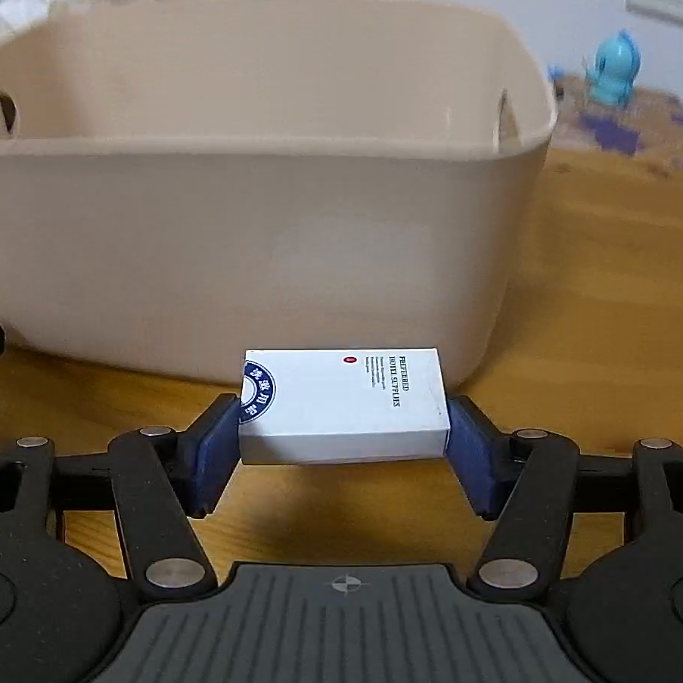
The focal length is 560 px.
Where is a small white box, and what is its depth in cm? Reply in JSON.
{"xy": [346, 402], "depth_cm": 13.7}
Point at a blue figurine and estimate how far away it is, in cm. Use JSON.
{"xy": [614, 69], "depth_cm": 46.5}
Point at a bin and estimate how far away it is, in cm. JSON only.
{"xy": [213, 231], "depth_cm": 16.2}
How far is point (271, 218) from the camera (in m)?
0.157
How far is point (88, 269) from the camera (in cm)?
17.9
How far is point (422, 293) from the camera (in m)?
0.176
